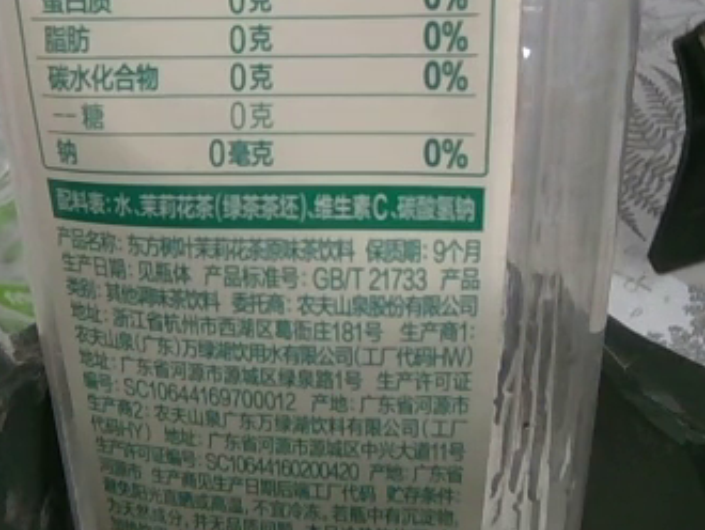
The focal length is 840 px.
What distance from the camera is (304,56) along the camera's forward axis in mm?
67

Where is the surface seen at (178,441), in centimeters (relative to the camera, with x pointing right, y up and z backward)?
(-1.7, -1.7, -8.2)

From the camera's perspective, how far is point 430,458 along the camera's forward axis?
0.08 metres

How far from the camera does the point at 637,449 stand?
3.39 inches

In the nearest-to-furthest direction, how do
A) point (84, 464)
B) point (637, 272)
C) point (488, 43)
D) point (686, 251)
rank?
point (488, 43) < point (84, 464) < point (686, 251) < point (637, 272)

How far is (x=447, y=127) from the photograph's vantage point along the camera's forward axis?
0.07 m

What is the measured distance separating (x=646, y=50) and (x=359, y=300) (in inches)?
19.87

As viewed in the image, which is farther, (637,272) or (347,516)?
(637,272)

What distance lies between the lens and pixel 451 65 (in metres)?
0.07

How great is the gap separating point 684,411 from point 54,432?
0.07m

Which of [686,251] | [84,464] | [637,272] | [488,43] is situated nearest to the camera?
[488,43]

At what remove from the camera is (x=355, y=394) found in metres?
0.08

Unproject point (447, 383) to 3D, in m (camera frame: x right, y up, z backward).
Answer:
(0.009, -0.010, -0.077)

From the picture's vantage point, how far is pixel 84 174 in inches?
2.82

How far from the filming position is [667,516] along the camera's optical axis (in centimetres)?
7.8

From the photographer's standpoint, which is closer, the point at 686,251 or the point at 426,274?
the point at 426,274

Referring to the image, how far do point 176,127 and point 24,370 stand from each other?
4.2 cm

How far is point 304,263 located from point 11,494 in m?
0.04

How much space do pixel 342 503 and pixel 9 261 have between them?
0.886ft

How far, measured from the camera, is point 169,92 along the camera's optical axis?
0.07 m

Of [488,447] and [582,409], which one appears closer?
[488,447]

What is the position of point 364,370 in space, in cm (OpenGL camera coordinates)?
(0.1, -0.9, -7.7)

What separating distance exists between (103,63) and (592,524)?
0.08 m
